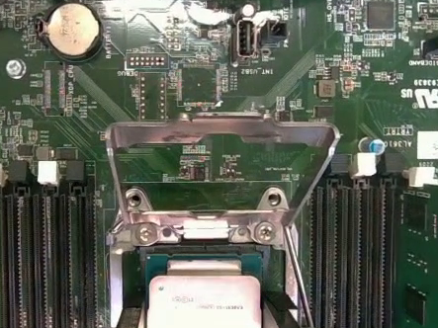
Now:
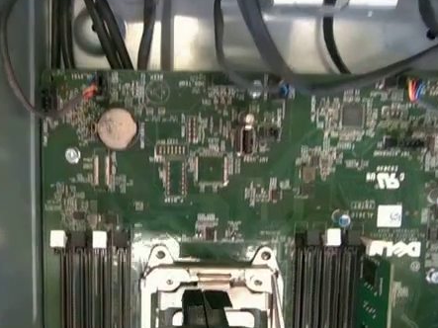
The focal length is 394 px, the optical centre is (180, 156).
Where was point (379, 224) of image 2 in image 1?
[419, 156]
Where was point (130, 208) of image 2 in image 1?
[93, 139]
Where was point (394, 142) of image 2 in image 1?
[435, 45]
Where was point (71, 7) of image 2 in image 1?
out of view
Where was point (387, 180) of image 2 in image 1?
[427, 98]
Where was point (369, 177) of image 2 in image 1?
[404, 94]
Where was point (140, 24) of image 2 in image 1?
out of view
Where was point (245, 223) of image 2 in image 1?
[246, 157]
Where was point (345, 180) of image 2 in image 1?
[374, 98]
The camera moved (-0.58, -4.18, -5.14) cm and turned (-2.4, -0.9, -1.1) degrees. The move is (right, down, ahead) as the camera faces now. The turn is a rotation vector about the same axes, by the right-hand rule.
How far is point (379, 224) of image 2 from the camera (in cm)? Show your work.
In image 1: (419, 156)
Lens distortion: small
Corrected for the turn = (419, 156) rotated by (2.4, 0.9, 1.1) degrees = (428, 144)
Shift in y = 144 - 224 = -80 px
Pixels from centre = 144 - 156 = -12 px
Depth = (focal length · move down - pixels from centre · move ahead) / shift = (394 · (-4.18) - (-12) · (-5.14)) / (-80) = (-1646.92 - 61.68) / (-80) = -1708.6 / (-80) = 21.4 cm
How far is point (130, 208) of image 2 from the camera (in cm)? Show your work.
In image 1: (93, 139)
Lens distortion: small
Corrected for the turn = (93, 139) rotated by (2.4, 0.9, 1.1) degrees = (100, 121)
Shift in y = 121 - 208 = -87 px
Pixels from centre = 121 - 156 = -35 px
Depth = (focal length · move down - pixels from centre · move ahead) / shift = (394 · (-4.18) - (-35) · (-5.14)) / (-87) = (-1646.92 - 179.9) / (-87) = -1826.82 / (-87) = 21.0 cm
